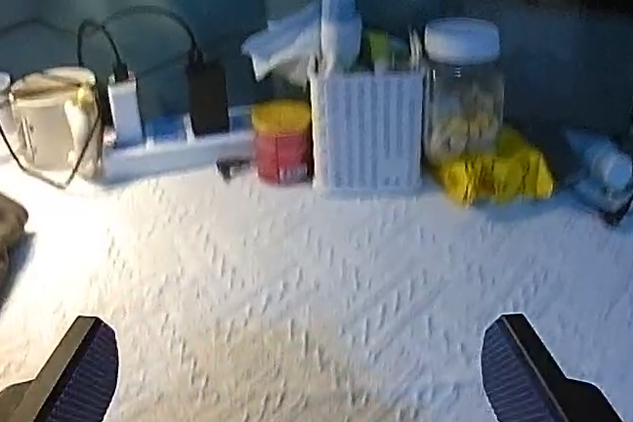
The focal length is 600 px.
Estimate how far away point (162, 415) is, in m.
0.331
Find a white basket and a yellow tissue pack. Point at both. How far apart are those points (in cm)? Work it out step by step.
White basket: pixel (363, 115), depth ≈ 49.7 cm
Yellow tissue pack: pixel (515, 172), depth ≈ 48.5 cm
Offset across the image ≈ 13.6 cm
Depth offset = 49.7 - 48.5 = 1.2 cm
Distance = √(offset across the image² + depth offset²) = √(13.6² + 1.2²) = 13.7 cm
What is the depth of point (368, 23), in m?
0.537
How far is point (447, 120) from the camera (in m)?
0.496
